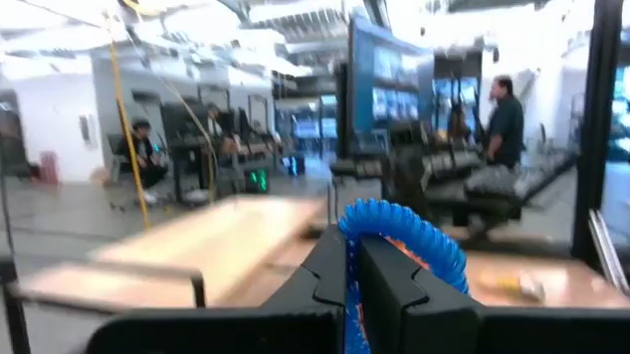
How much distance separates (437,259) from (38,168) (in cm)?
636.1

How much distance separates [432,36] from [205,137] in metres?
3.264

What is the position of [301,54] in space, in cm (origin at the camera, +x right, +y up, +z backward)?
(-20.7, 184.1, -484.6)

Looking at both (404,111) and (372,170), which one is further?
(404,111)

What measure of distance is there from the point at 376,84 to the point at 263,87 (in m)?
3.912

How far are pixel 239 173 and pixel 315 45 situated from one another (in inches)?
87.31

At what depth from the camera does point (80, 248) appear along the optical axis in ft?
9.391

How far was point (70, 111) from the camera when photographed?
481.3 cm

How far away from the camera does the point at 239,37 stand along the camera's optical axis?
477.3cm

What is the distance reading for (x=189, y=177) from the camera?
4.331 metres

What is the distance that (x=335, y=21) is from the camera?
4.689 metres

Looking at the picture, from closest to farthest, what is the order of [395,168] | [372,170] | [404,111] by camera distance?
[395,168] → [372,170] → [404,111]

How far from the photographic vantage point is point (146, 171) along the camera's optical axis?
162.28 inches

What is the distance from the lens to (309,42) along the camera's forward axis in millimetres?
4813

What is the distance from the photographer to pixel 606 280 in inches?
22.95

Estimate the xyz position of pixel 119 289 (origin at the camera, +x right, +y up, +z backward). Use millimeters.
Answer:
(-177, -103, -291)

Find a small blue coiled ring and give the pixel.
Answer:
(401, 233)

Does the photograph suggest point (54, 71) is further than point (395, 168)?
Yes
